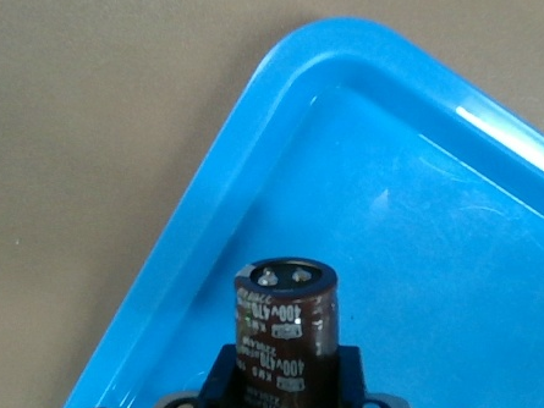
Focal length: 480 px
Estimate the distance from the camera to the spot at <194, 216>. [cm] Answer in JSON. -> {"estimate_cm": 18.4}
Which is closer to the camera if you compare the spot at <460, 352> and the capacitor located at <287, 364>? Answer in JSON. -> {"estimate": "capacitor located at <287, 364>"}
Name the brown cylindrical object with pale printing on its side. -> It is an electrolytic capacitor.
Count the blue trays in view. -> One blue tray
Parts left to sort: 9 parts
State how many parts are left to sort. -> 9 parts
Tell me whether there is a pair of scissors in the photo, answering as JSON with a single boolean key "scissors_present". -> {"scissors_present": false}
